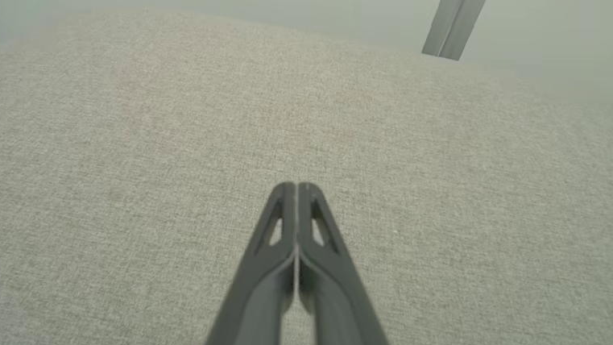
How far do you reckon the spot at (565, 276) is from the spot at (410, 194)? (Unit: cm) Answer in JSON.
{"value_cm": 9.6}

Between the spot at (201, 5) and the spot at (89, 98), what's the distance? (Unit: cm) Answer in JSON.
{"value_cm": 55.5}

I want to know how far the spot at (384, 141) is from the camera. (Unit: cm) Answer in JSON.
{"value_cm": 29.1}

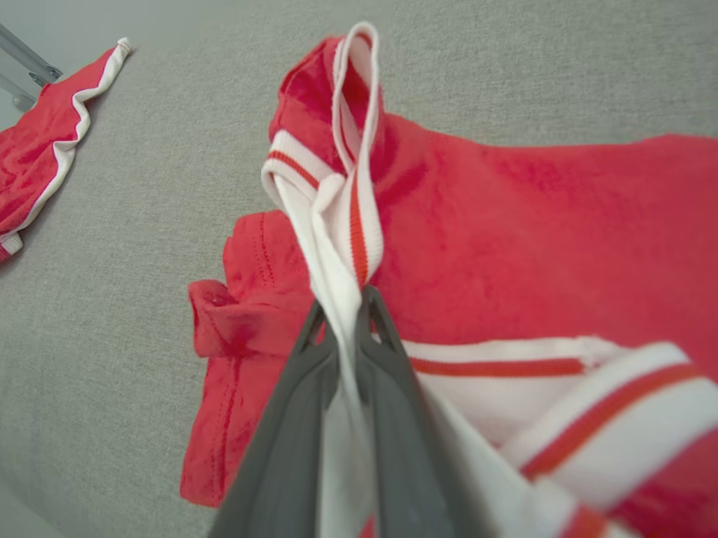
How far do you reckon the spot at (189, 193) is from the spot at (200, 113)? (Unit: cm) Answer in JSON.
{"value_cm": 7.8}

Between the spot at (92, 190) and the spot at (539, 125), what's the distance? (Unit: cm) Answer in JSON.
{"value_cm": 34.0}

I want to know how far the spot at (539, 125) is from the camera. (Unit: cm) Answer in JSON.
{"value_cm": 18.3}

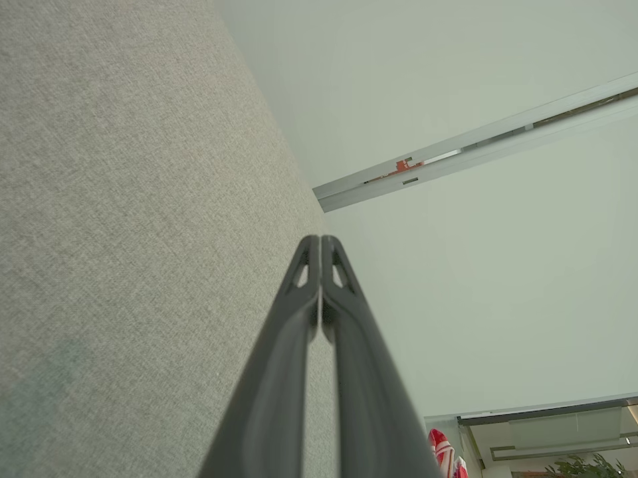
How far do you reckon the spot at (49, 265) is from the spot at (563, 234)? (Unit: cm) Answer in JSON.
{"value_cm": 94.3}

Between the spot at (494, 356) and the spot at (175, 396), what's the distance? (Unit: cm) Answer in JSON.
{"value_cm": 110.0}

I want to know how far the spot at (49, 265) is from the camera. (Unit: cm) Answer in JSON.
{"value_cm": 13.5}

